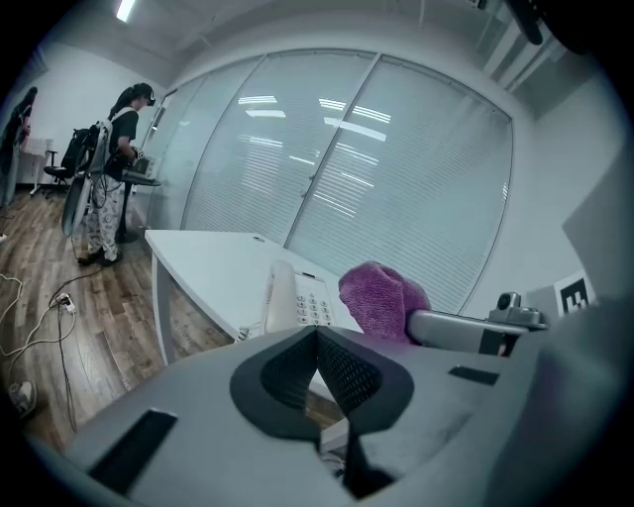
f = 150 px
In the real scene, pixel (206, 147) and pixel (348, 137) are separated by 1.211 metres, point to point.
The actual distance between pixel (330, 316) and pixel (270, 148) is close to 1.019 metres.
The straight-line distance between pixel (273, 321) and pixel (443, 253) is 0.858 metres.
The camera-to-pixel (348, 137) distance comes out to 0.720 metres.
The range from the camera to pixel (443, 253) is 0.651 metres.
